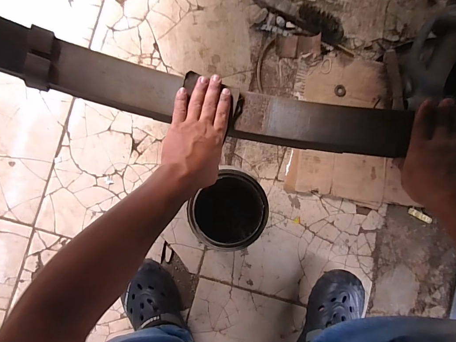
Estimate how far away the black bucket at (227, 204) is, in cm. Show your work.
Edges: (258, 181), (199, 242)
True span ≈ 17.7 cm
Apparent span = √((258 − 199)² + (242 − 181)²) = 85 px
Focal length ≈ 280 px
Depth = focal length × true span ÷ apparent span = 280 × 17.7 ÷ 85 = 58.3 cm
